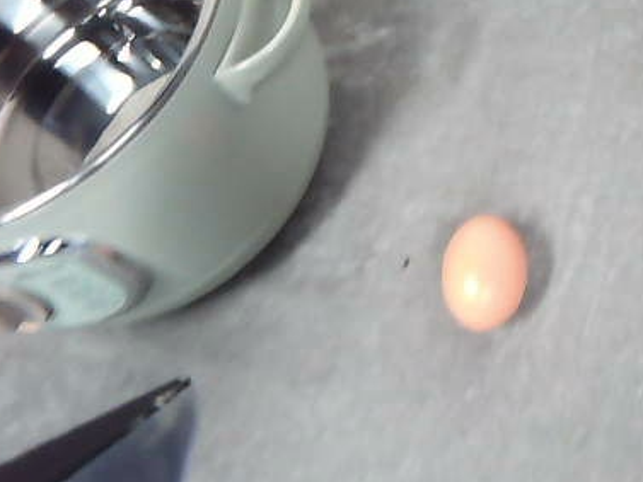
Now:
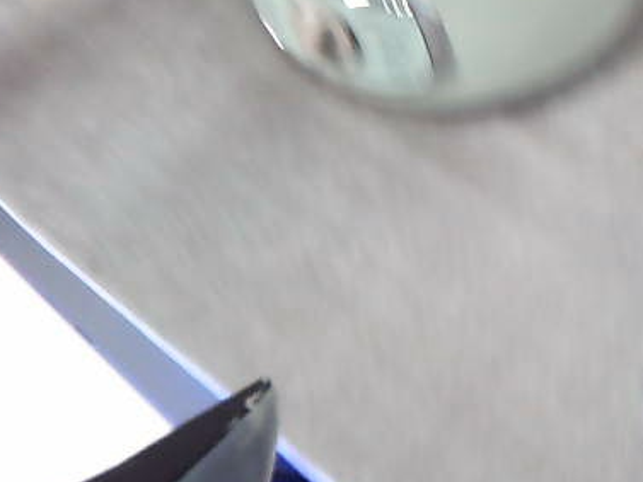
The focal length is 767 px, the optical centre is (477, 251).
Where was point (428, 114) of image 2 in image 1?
[180, 307]
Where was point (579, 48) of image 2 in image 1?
[279, 190]
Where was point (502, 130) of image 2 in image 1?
[254, 292]
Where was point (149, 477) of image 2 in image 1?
on the gripper
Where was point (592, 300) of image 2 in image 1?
[389, 435]
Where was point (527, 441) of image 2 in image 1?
out of view
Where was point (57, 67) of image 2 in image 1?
out of view
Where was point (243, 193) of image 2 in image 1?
hidden
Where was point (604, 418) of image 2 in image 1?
out of view
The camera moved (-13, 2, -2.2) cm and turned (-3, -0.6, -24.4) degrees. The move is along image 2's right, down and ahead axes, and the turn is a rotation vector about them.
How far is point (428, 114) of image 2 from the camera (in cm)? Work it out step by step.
Same point in image 1: (180, 307)
Lens distortion: small
With the camera's turn undone = (180, 307) rotated by (3, 0.6, 24.4) degrees = (200, 142)
Parallax in x = 200 - 428 = -228 px
Pixels from centre = 200 - 477 = -277 px
Depth = (focal length * move right - pixels from centre * move ahead) / parallax = (767 * (-13) - (-277) * (-2.2)) / (-228) = (-9971 - 609.4) / (-228) = -10580.4 / (-228) = 46.4 cm
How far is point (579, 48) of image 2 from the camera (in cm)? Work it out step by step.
Same point in image 1: (279, 190)
Lens distortion: small
With the camera's turn undone = (279, 190) rotated by (3, 0.6, 24.4) degrees = (337, 75)
Parallax in x = 337 - 579 = -242 px
Pixels from centre = 337 - 477 = -140 px
Depth = (focal length * move right - pixels from centre * move ahead) / parallax = (767 * (-13) - (-140) * (-2.2)) / (-242) = (-9971 - 308) / (-242) = -10279 / (-242) = 42.5 cm
